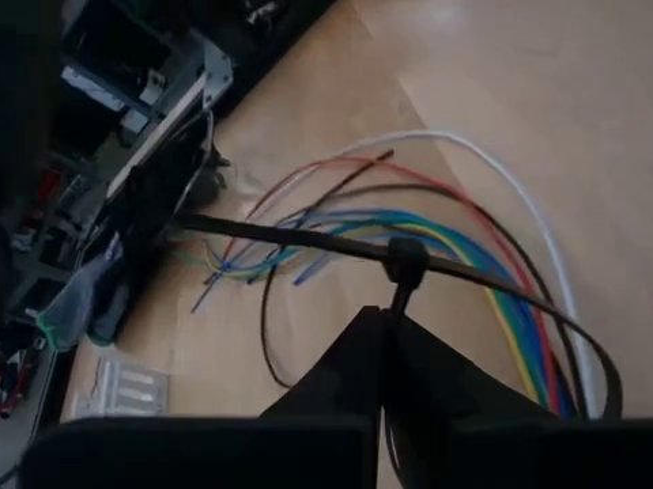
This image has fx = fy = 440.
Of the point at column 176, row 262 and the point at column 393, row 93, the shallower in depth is the point at column 393, row 93.
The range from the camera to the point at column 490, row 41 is 25.3 cm.
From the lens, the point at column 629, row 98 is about 17.9 cm away.
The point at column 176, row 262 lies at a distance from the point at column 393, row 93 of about 26.0 cm.
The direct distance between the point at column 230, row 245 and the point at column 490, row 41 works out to 23.9 cm.
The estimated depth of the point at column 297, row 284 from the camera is 28.4 cm.
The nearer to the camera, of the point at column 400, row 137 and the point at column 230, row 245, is the point at column 400, row 137.
